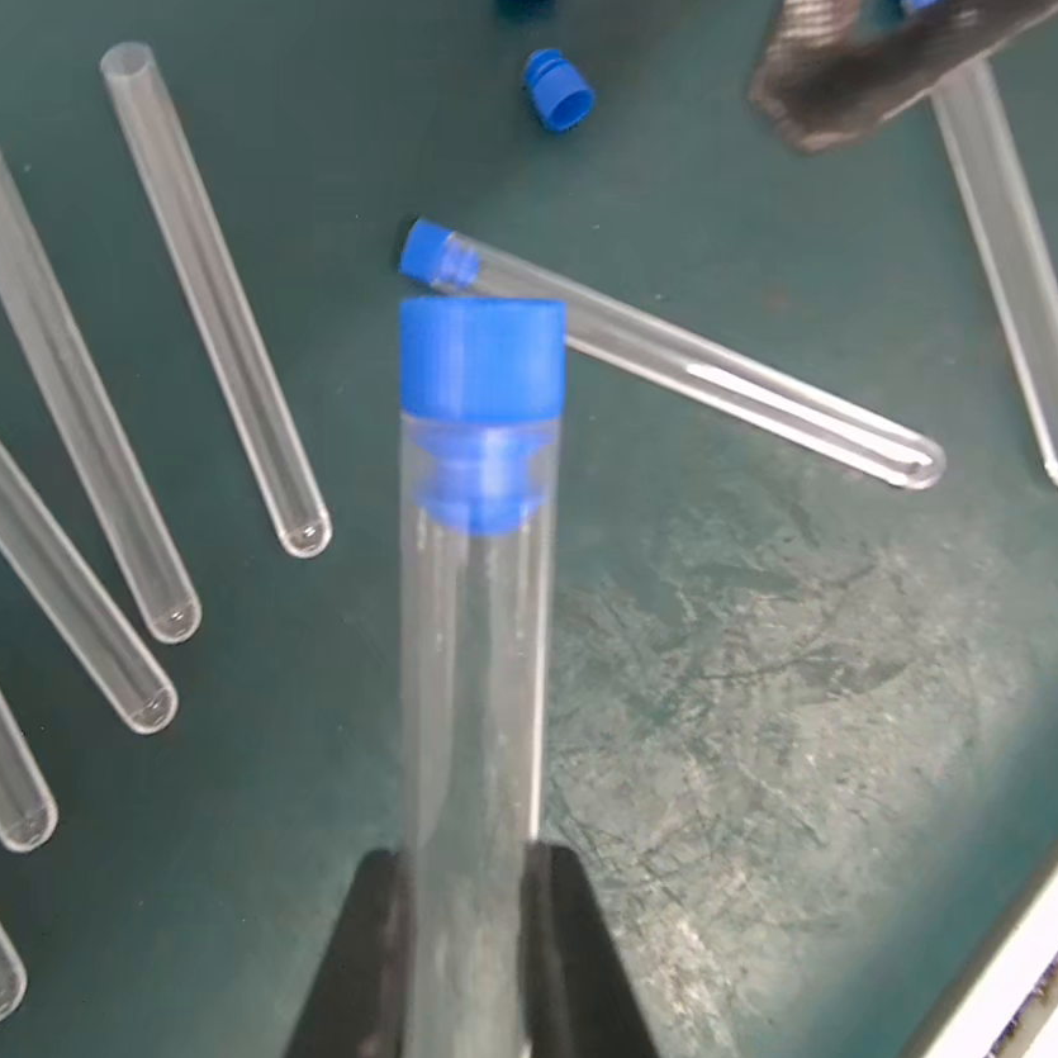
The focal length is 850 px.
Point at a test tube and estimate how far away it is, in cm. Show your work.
Location: (143, 103)
Opposite edges: (120, 43), (313, 555)
Span in the image = sqrt((313 - 120)**2 + (555 - 43)**2) = 547 px
True span ~ 15.6 cm
Depth = focal length * true span / span in the image = 850 * 15.6 / 547 = 24.2 cm
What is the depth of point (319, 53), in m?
0.259
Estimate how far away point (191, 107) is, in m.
0.254
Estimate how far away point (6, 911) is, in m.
0.211
